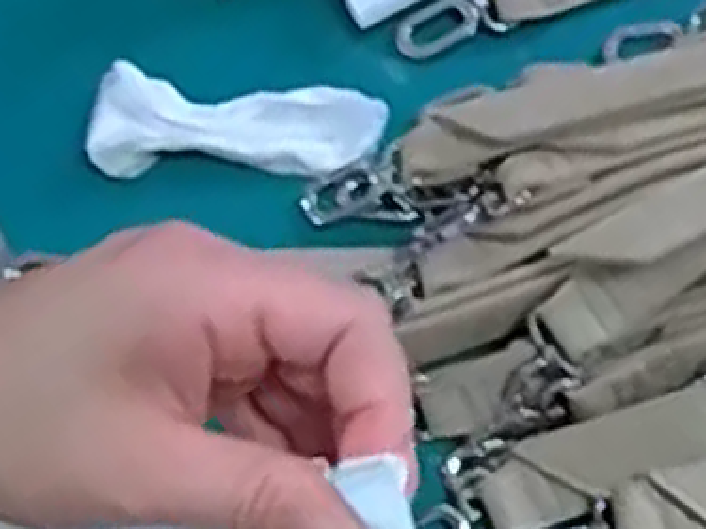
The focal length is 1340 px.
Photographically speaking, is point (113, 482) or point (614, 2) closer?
point (113, 482)

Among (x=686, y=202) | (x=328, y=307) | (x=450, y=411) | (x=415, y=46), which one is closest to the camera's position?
(x=328, y=307)

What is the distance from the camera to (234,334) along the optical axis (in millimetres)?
275

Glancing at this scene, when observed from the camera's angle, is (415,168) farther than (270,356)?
Yes

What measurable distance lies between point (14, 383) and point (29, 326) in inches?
0.47

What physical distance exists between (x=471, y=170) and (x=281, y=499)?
18.5 cm

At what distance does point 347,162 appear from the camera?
18.08 inches

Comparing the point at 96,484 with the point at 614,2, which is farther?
the point at 614,2

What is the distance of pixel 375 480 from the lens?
26.3 centimetres

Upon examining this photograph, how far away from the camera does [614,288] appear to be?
0.392 m

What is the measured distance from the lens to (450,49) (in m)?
0.470

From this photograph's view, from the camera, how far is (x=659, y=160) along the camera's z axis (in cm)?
40.5

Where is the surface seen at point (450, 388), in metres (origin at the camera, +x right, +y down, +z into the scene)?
(0.031, 0.039, 0.420)

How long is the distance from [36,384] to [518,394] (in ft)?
0.598

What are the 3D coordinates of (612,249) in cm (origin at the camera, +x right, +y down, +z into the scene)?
(7.4, -0.4, 38.2)

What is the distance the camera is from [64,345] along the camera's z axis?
0.272 metres

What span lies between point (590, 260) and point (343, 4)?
13.6cm

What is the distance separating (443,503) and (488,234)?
0.086 metres

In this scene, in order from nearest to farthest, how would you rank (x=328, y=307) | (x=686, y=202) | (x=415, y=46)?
1. (x=328, y=307)
2. (x=686, y=202)
3. (x=415, y=46)

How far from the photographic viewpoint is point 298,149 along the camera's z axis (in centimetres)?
46.1

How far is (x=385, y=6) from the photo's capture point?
470mm

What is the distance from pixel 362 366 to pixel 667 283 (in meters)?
0.142

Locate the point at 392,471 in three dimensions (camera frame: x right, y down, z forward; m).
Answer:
(0.008, 0.040, 0.261)
